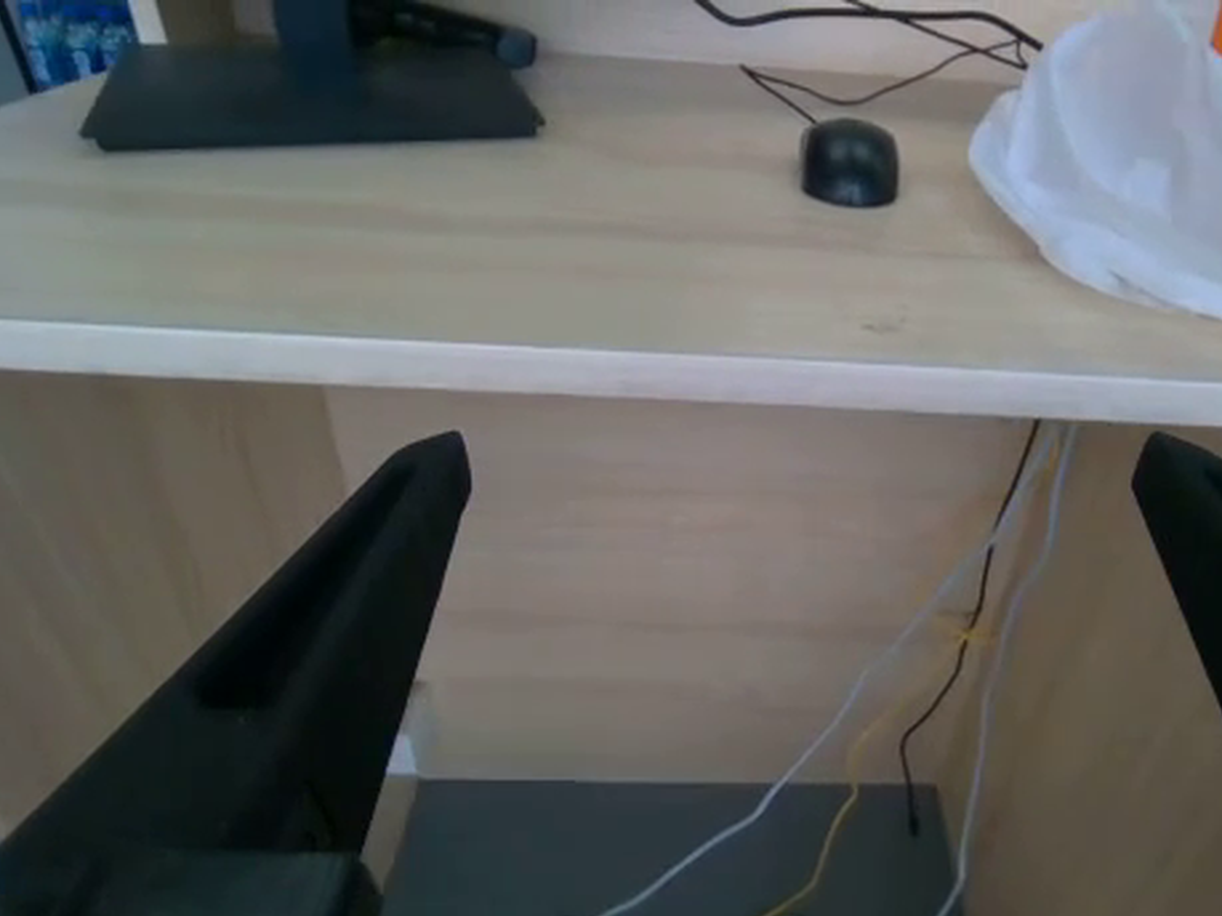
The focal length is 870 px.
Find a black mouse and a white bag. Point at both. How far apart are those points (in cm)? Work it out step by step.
Black mouse: at (847, 150), depth: about 44.4 cm
White bag: at (1191, 203), depth: about 33.7 cm
Difference in the image plane: about 13.8 cm
Depth difference = 44.4 - 33.7 = 10.7 cm
Total distance = sqrt(difference in the image plane^2 + depth difference^2) = sqrt(13.8^2 + 10.7^2) = 17.5 cm
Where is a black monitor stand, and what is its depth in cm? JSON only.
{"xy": [310, 91], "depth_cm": 49.3}
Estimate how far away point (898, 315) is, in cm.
34.4
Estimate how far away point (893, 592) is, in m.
1.019
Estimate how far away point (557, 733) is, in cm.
119.1
